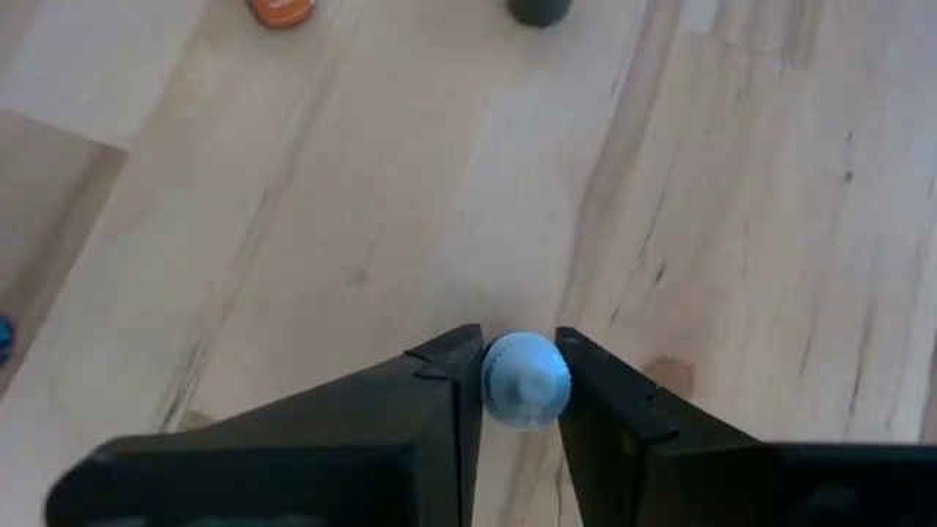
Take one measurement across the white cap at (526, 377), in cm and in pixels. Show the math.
Real span ≈ 1.8 cm
Endpoints: (526, 331), (526, 429)
Span in the image = 429 − 331 = 98 px
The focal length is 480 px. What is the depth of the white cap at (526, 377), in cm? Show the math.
Depth = focal length × real span / span in the image = 480 × 1.8 / 98 = 8.8 cm
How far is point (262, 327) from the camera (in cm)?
12.2
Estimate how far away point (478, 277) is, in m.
0.125
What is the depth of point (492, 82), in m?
0.135
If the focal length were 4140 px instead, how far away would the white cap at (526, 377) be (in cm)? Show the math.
Depth = focal length × real span / span in the image = 4140 × 1.8 / 98 = 76.0 cm
